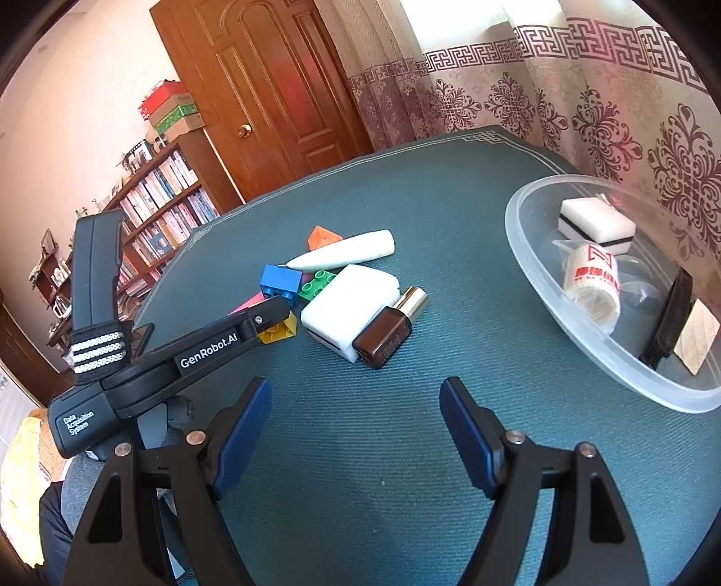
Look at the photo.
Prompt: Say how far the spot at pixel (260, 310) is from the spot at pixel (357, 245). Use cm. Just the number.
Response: 10.2

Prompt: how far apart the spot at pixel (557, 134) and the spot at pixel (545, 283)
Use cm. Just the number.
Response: 31.7

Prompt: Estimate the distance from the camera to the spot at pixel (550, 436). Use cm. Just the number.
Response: 10.5

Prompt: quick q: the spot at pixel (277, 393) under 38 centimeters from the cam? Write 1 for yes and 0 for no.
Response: 1

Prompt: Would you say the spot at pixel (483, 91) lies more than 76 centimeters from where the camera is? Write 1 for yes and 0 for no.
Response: 0

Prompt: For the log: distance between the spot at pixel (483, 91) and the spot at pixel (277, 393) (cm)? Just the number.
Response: 62.6

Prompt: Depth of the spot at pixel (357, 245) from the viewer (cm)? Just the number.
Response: 23.4

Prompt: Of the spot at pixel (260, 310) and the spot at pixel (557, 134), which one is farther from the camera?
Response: spot at pixel (557, 134)

